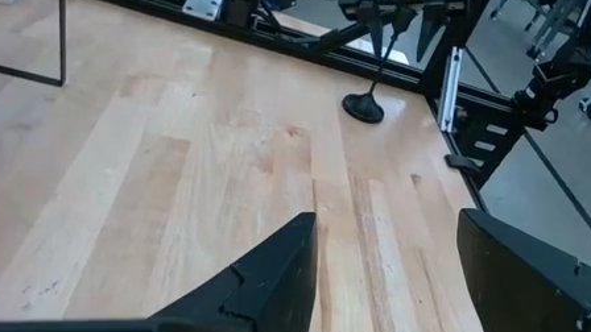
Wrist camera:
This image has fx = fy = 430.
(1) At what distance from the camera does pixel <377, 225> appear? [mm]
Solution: About 471 mm
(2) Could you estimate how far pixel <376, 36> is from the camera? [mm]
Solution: About 597 mm
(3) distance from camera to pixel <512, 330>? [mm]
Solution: About 76 mm
